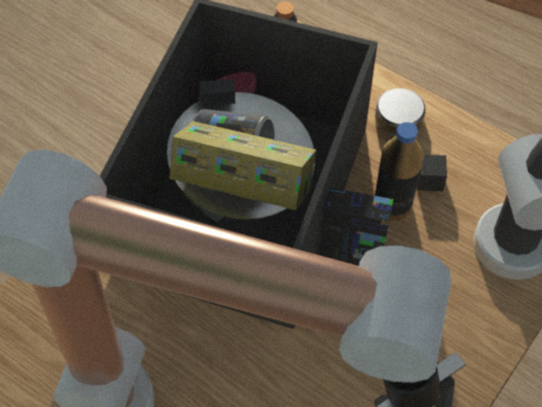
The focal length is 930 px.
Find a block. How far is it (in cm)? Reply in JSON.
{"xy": [217, 92], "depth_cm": 144.2}
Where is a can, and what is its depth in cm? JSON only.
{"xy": [399, 109], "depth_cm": 159.1}
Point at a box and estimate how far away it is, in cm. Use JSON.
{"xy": [242, 164], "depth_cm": 128.5}
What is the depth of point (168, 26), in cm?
302.1
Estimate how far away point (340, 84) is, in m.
1.520
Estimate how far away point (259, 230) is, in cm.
149.7
